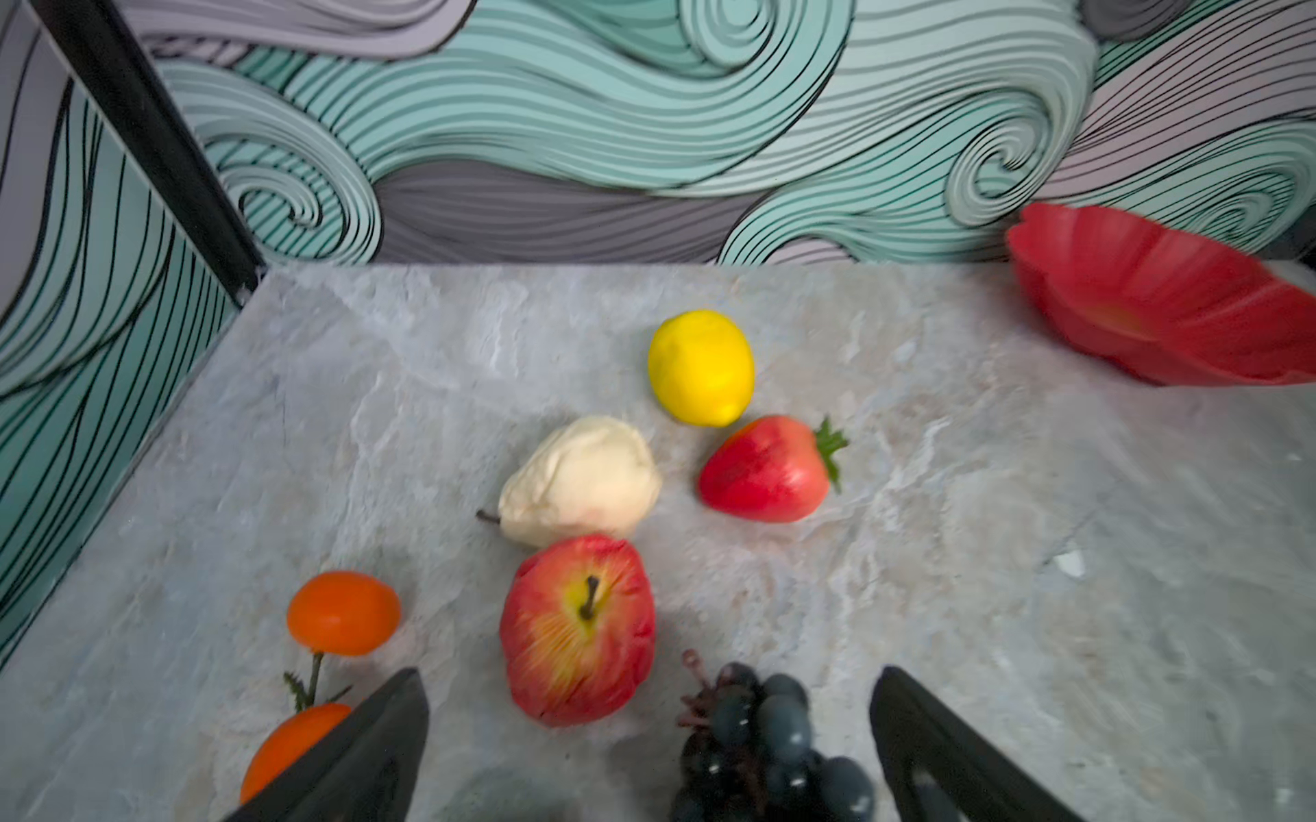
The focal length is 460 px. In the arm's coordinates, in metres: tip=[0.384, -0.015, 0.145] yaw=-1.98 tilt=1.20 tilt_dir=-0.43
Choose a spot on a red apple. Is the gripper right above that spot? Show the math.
Red apple: at (576, 631)
Where the gripper would land: (633, 775)
Error right in the image: about -0.024 m
Error up in the image: about 0.034 m
Image right, in the arm's axes = (cos(yaw), sin(yaw)) = (cos(-1.98), sin(-1.98)) = (-0.398, -0.917)
Image up, in the arm's axes = (-sin(yaw), cos(yaw)) = (0.917, -0.398)
Move = error right * image right + error up * image up = -0.024 * (-0.398, -0.917) + 0.034 * (0.917, -0.398) = (0.041, 0.008) m
Target = tip + move = (0.384, -0.015) + (0.041, 0.008) = (0.425, -0.007) m
Distance to move = sqrt(0.041^2 + 0.008^2) = 0.042 m
Lined up (within 0.02 m)? 0.042 >= 0.02, so no
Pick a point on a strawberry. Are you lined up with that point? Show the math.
Strawberry: at (765, 470)
Where the gripper would land: (633, 775)
Error right in the image: about 0.069 m
Error up in the image: about 0.123 m
Image right, in the arm's axes = (cos(yaw), sin(yaw)) = (cos(-1.98), sin(-1.98)) = (-0.398, -0.917)
Image up, in the arm's axes = (-sin(yaw), cos(yaw)) = (0.917, -0.398)
Move = error right * image right + error up * image up = 0.069 * (-0.398, -0.917) + 0.123 * (0.917, -0.398) = (0.085, -0.112) m
Target = tip + move = (0.384, -0.015) + (0.085, -0.112) = (0.469, -0.127) m
Distance to move = sqrt(0.085^2 + (-0.112)^2) = 0.141 m
Lined up (within 0.02 m)? 0.141 >= 0.02, so no
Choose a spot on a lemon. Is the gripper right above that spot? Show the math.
Lemon: at (701, 368)
Where the gripper would land: (633, 775)
Error right in the image: about 0.038 m
Error up in the image: about 0.186 m
Image right, in the arm's axes = (cos(yaw), sin(yaw)) = (cos(-1.98), sin(-1.98)) = (-0.398, -0.917)
Image up, in the arm's axes = (-sin(yaw), cos(yaw)) = (0.917, -0.398)
Move = error right * image right + error up * image up = 0.038 * (-0.398, -0.917) + 0.186 * (0.917, -0.398) = (0.155, -0.109) m
Target = tip + move = (0.384, -0.015) + (0.155, -0.109) = (0.539, -0.124) m
Distance to move = sqrt(0.155^2 + (-0.109)^2) = 0.189 m
Lined up (within 0.02 m)? 0.189 >= 0.02, so no
